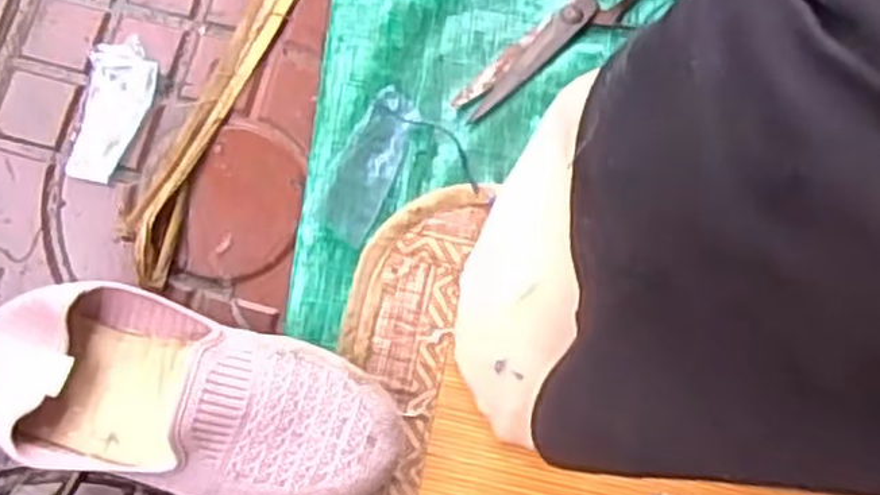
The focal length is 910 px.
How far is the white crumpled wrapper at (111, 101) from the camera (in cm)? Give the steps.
Edge pixels: (131, 35), (99, 183)
Physical size ≈ 8.8 cm
Size in pixels = √((131 - 99)² + (183 - 35)²) = 151 px
Distance from the camera = focal length · physical size / size in pixels = 910 · 8.8 / 151 = 53.0 cm
